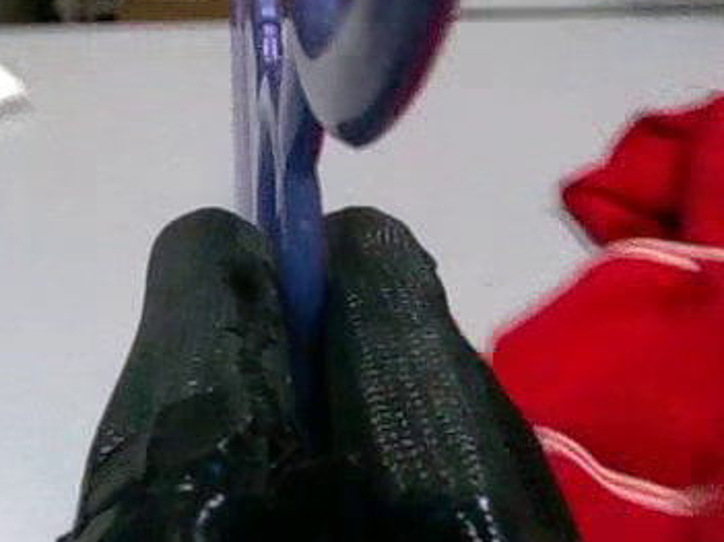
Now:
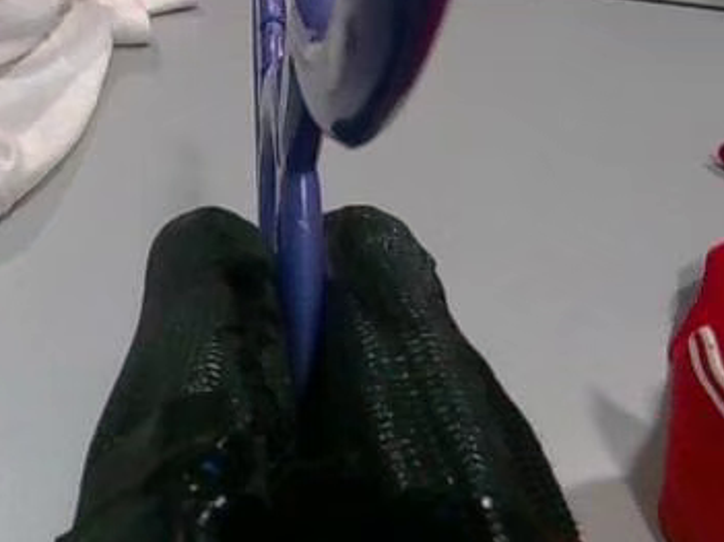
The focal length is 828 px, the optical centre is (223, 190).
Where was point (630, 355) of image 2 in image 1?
hidden
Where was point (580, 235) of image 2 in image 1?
hidden
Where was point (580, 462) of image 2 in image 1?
out of view
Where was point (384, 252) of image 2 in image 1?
on the gripper
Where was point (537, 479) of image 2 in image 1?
on the gripper
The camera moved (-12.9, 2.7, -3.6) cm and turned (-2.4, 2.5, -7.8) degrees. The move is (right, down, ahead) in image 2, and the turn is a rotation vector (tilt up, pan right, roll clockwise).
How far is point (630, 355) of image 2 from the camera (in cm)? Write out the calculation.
In image 1: hidden, so can't triangulate
Depth by eye ≈ 31.9 cm
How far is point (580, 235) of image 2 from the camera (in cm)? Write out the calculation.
In image 1: hidden, so can't triangulate
Depth by eye ≈ 38.7 cm
